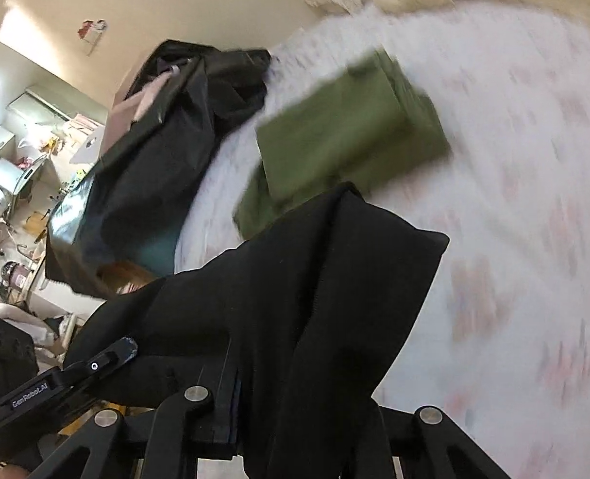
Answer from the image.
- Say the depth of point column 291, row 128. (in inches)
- 17 in
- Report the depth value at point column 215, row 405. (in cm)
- 7 cm
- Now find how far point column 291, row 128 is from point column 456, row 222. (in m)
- 0.28 m
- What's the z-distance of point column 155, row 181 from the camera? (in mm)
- 574 mm
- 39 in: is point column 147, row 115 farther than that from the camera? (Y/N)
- N
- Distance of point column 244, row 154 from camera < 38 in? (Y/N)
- Y
